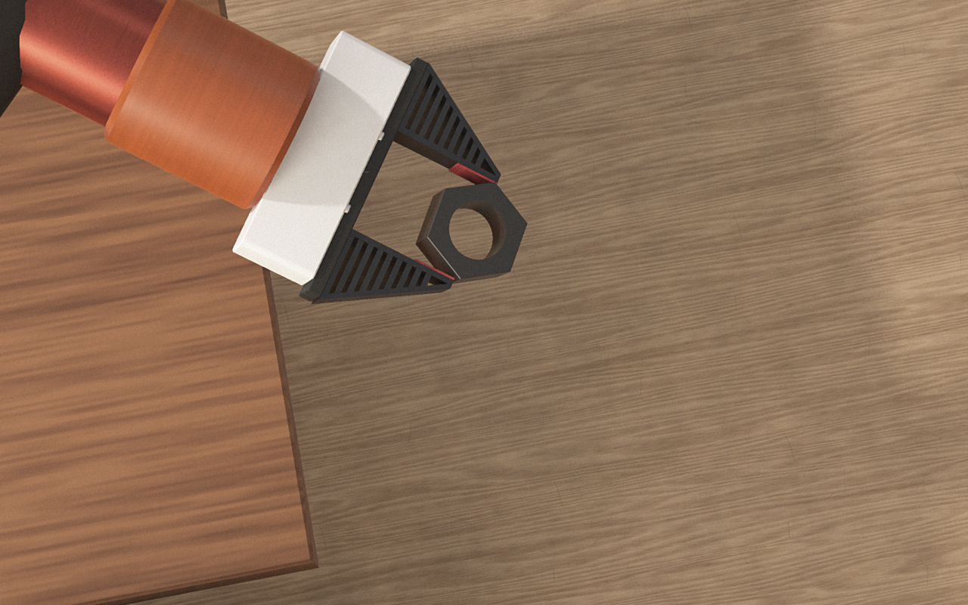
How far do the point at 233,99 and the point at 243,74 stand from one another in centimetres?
1.1

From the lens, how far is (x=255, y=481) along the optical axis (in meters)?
1.003

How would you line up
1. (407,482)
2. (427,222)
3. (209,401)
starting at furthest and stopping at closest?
(407,482), (209,401), (427,222)

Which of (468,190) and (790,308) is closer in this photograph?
(468,190)

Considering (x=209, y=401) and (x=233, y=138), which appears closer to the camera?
(x=233, y=138)

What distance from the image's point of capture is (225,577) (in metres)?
0.991

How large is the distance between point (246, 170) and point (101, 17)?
8.1cm

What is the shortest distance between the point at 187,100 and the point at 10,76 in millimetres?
69

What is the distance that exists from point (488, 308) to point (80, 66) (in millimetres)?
1043

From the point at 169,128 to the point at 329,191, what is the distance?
0.070 metres

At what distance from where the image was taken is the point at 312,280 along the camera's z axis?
2.392ft

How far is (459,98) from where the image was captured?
1.781m

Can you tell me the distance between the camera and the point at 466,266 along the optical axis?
2.456ft

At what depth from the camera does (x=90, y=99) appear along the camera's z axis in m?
0.709

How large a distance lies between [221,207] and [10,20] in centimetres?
36.0

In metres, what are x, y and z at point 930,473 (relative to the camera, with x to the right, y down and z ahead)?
(0.418, 0.160, 1.683)

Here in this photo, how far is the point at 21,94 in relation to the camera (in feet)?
3.487

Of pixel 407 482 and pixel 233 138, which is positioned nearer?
pixel 233 138

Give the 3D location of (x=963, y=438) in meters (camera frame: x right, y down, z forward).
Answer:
(0.451, 0.128, 1.691)

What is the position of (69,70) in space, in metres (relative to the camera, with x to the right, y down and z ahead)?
(-0.162, -0.091, 0.702)

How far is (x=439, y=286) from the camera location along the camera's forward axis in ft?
2.452

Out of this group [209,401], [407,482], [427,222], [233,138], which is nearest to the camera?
[233,138]

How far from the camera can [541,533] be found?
167.0cm
